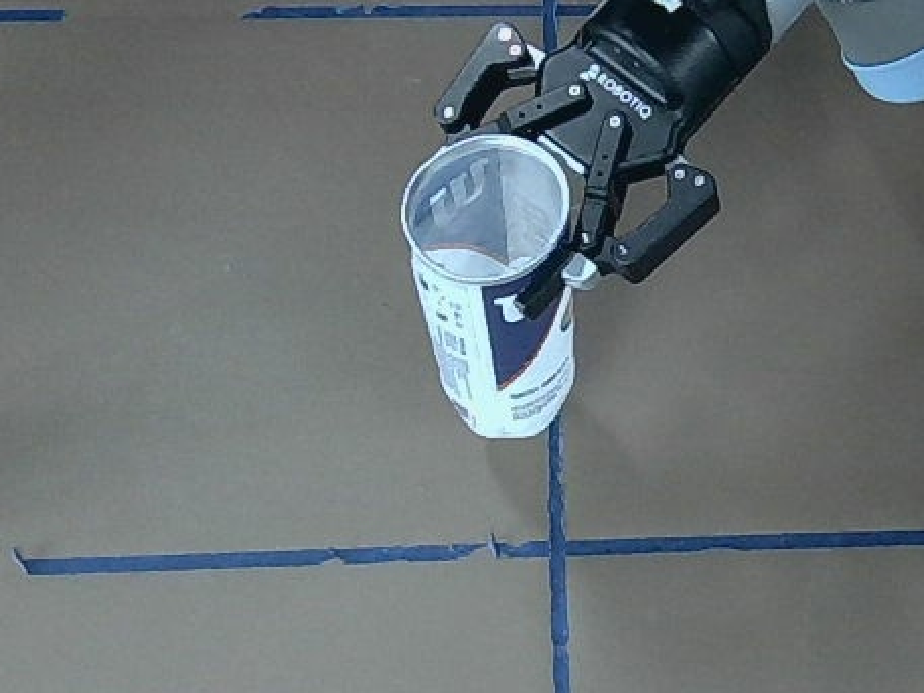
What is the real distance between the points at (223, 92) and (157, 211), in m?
0.100
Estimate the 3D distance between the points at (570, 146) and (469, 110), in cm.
5.7
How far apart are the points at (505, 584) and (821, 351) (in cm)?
24.9
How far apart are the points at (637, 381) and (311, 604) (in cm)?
23.9
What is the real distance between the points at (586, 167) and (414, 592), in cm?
29.7
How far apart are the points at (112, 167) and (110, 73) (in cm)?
7.8
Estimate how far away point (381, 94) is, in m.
0.965
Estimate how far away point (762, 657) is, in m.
0.813
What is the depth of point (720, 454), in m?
0.862
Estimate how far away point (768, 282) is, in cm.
91.4
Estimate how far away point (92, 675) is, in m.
0.791
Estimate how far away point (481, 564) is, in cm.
82.7
